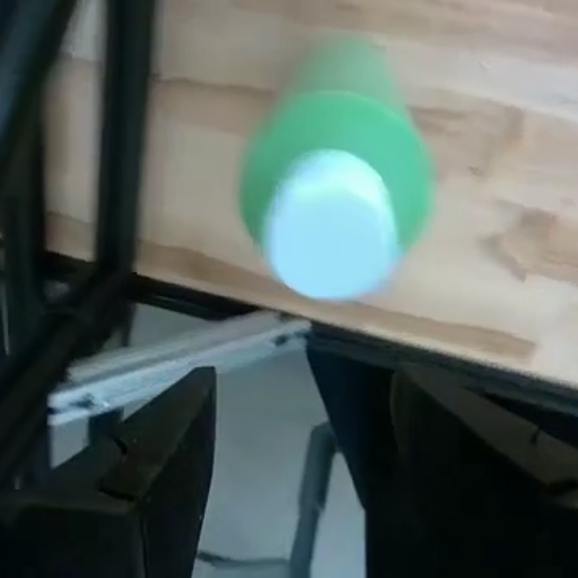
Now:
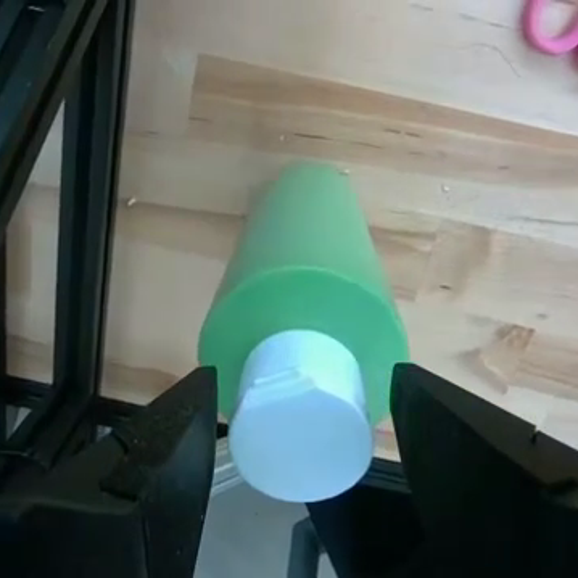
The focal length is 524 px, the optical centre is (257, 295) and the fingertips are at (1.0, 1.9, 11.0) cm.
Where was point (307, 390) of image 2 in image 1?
[339, 190]
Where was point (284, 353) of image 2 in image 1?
[320, 170]
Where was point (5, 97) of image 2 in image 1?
out of view
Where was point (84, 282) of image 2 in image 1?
[121, 157]
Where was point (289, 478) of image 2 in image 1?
[315, 271]
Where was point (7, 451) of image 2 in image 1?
[53, 310]
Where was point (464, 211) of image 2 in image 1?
[500, 90]
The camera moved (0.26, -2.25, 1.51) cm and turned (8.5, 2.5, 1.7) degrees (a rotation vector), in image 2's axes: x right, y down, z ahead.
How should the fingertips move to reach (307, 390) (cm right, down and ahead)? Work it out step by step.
Match in image 1: (339, 190)
Lens distortion: small
With the camera's turn undone = (339, 190) rotated by (-8.5, -2.5, -1.7) degrees = (312, 267)
Disparity in y = 267 − 390 = -123 px
Pixels from centre = 267 − 295 = -28 px
Depth = (focal length × move down − pixels from centre × move ahead) / disparity = (524 × (-2.25) − (-28) × 1.51) / (-123) = (-1179 − (-42.28)) / (-123) = -1136.72 / (-123) = 9.2 cm
Right of the camera = (x − centre x) × depth / focal length = (307 − 257) × 9.2 / 524 = 0.9 cm
Down from the camera = (y − centre y) × depth / focal length = (390 − 295) × 9.2 / 524 = 1.7 cm
From the fingertips = (right, down, depth) − fingertips = (0.9, 1.7, 9.2) − (1.0, 1.9, 11.0) = (-0.1, -0.2, -1.8) cm
Would the fingertips close on that exact spot? yes
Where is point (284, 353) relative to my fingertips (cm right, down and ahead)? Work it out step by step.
Match in image 1: (320, 170)
Lens distortion: small
With the camera's turn undone = (320, 170) rotated by (-8.5, -2.5, -1.7) degrees = (293, 249)
Disparity in y = 249 − 353 = -104 px
Pixels from centre = 249 − 295 = -46 px
Depth = (focal length × move down − pixels from centre × move ahead) / disparity = (524 × (-2.25) − (-46) × 1.51) / (-104) = (-1179 − (-69.46)) / (-104) = -1109.54 / (-104) = 10.7 cm
Right of the camera = (x − centre x) × depth / focal length = (284 − 257) × 10.7 / 524 = 0.6 cm
Down from the camera = (y − centre y) × depth / focal length = (353 − 295) × 10.7 / 524 = 1.2 cm
From the fingertips = (right, down, depth) − fingertips = (0.6, 1.2, 10.7) − (1.0, 1.9, 11.0) = (-0.4, -0.7, -0.3) cm
Would the fingertips close on that exact spot? yes
